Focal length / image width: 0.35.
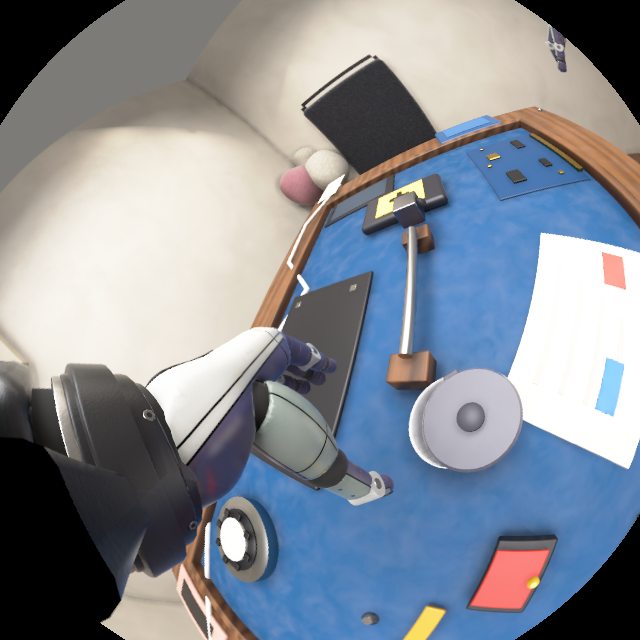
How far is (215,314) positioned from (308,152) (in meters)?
1.52

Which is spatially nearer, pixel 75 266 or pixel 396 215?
pixel 396 215

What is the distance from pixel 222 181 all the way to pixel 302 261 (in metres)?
1.05

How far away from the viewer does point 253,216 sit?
1.36 m

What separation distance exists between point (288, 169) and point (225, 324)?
1.47 m

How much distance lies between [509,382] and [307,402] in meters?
0.18

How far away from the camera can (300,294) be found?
640mm

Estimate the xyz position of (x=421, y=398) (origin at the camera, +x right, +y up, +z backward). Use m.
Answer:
(0.104, -0.081, -0.206)

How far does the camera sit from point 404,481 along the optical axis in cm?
20.6

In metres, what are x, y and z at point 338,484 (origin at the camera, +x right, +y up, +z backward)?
(0.009, -0.076, -0.085)

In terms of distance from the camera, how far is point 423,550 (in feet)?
0.44

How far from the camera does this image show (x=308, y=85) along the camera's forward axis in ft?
3.38

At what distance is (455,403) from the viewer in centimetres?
17.0

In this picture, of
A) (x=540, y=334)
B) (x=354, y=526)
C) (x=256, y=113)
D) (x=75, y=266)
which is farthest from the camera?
(x=256, y=113)

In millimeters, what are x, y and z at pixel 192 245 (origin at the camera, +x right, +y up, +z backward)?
(-694, 406, -1049)

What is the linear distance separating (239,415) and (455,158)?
792 mm

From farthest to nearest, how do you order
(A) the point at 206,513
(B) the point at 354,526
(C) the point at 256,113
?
(C) the point at 256,113, (A) the point at 206,513, (B) the point at 354,526

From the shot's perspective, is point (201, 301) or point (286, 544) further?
point (201, 301)

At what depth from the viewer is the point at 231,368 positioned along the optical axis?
7.4 centimetres

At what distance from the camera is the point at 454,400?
0.17 m

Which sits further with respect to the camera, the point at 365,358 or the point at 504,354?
the point at 365,358

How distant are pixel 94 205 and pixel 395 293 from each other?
1417 mm

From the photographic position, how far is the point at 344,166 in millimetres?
1468
